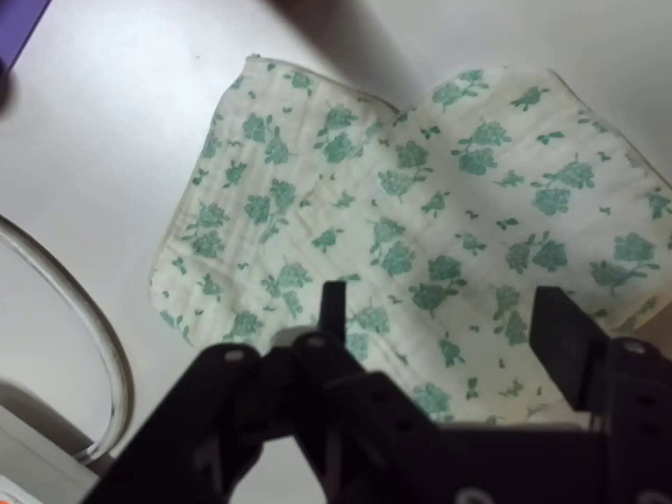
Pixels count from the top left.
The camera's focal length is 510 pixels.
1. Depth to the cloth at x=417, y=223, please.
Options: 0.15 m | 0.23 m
0.23 m
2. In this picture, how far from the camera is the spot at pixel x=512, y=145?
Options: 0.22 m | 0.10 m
0.22 m
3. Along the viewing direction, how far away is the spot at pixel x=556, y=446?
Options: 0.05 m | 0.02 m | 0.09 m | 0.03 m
0.09 m
